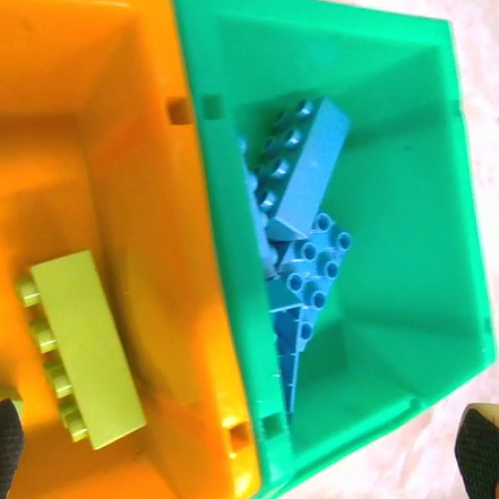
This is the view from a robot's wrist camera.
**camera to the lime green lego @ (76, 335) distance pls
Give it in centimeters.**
around 14.3 centimeters

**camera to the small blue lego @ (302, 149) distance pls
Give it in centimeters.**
around 19.2 centimeters

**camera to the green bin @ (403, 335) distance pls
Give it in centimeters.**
around 21.2 centimeters

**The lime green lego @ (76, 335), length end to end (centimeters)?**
around 6.3 centimeters

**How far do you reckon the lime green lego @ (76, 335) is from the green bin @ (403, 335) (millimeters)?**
around 150 millimeters

